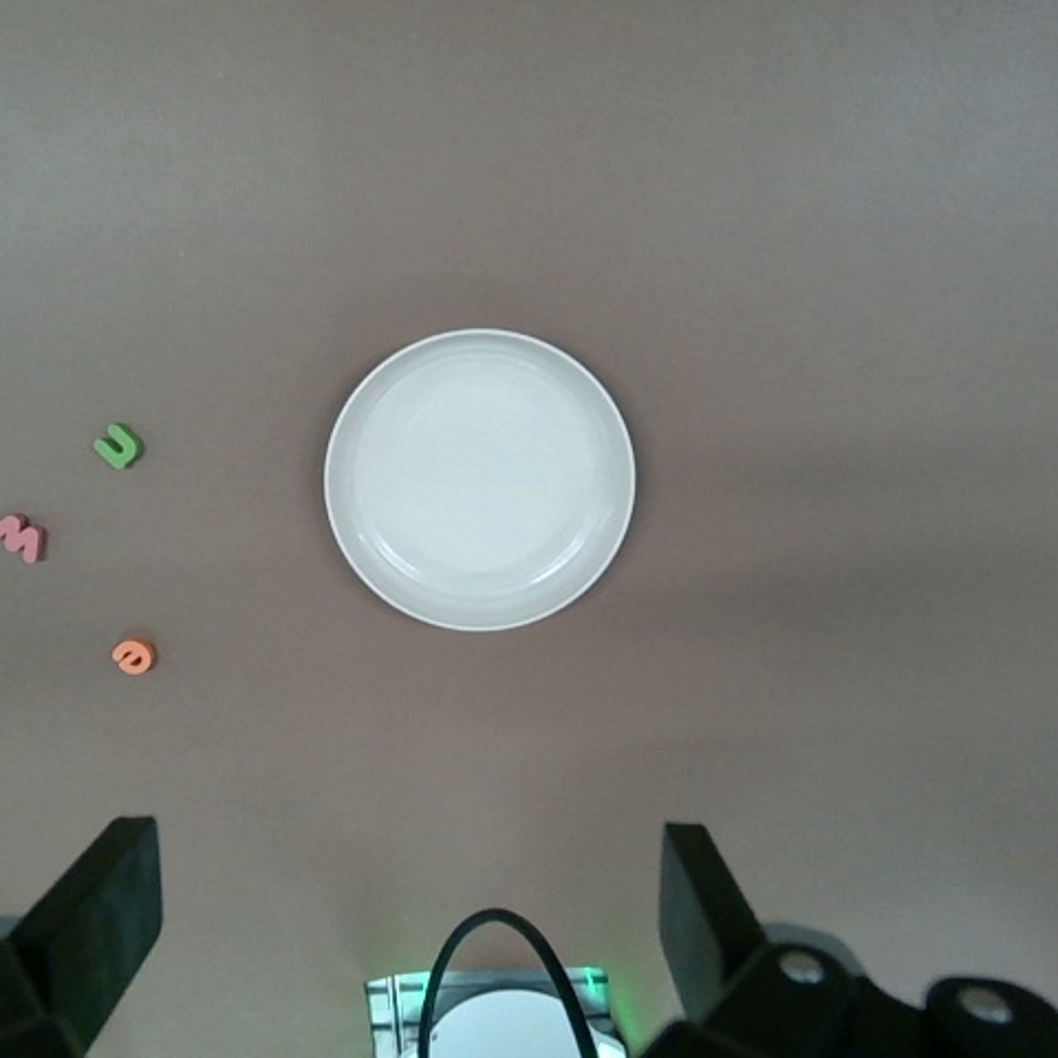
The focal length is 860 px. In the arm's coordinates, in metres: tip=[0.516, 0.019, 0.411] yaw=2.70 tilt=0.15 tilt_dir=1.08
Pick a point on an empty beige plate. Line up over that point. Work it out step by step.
Empty beige plate: pixel (481, 477)
Where the gripper would land: (455, 458)
Error right in the picture ≈ 0.017 m
Error up in the picture ≈ -0.013 m
Picture right, in the arm's axes = (cos(yaw), sin(yaw)) = (cos(2.70), sin(2.70)) = (-0.904, 0.427)
Picture up, in the arm's axes = (-sin(yaw), cos(yaw)) = (-0.427, -0.904)
Move = error right * picture right + error up * picture up = 0.017 * (-0.904, 0.427) + (-0.013) * (-0.427, -0.904) = (-0.010, 0.019) m
Target = tip + move = (0.516, 0.019) + (-0.010, 0.019) = (0.506, 0.038) m
Distance to move = sqrt((-0.010)^2 + 0.019^2) = 0.021 m
Lined up to begin with (within 0.02 m)? 0.021 >= 0.02, so no
